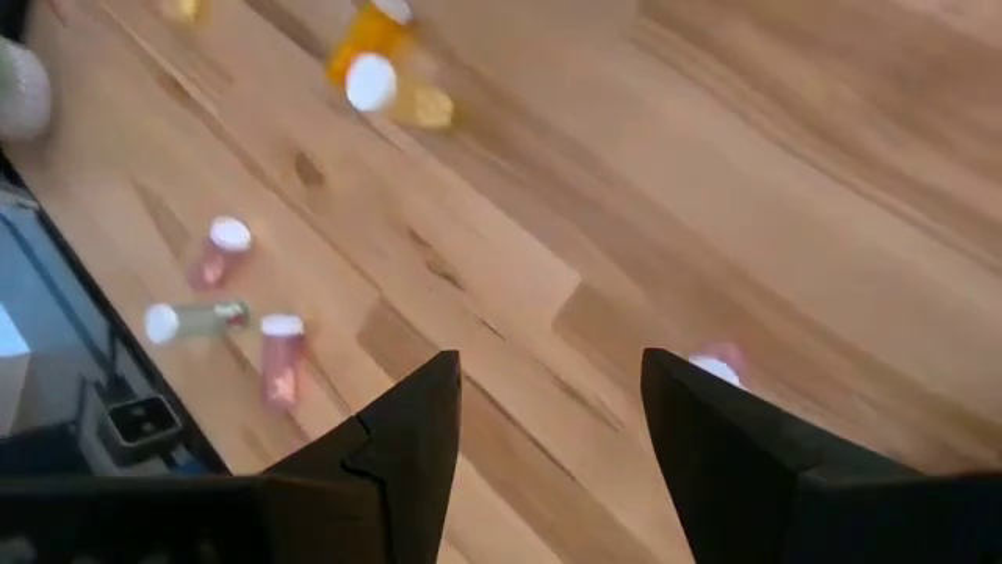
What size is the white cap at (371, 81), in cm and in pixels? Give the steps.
Physical span ≈ 2.7 cm
Edges: (371, 54), (371, 112)
Span in the image = 112 − 54 = 58 px
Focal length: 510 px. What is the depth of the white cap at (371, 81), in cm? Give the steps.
Distance from the camera = focal length × physical span / span in the image = 510 × 2.7 / 58 = 23.7 cm
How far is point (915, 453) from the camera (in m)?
0.203
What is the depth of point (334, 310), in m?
0.344
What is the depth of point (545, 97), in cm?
26.4
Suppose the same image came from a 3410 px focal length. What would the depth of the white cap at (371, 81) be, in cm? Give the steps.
Distance from the camera = focal length × physical span / span in the image = 3410 × 2.7 / 58 = 158.7 cm
